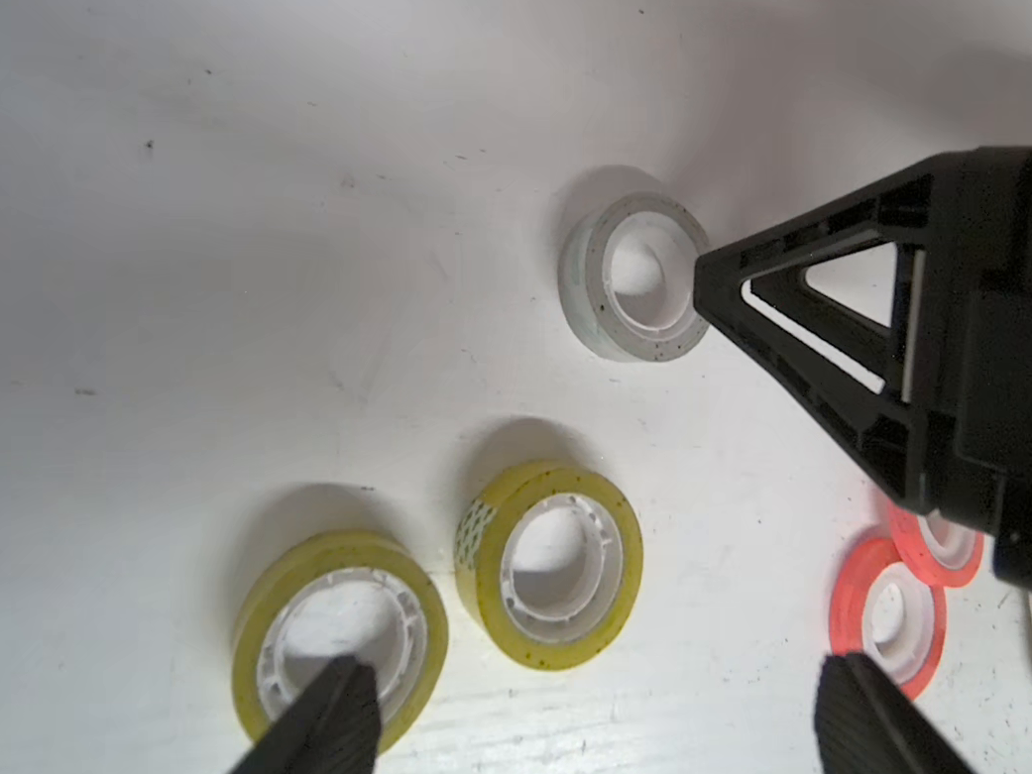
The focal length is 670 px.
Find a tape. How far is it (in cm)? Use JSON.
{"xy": [346, 598], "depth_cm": 16.4}
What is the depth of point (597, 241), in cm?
19.2
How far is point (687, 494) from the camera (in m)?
0.213
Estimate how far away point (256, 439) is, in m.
0.158
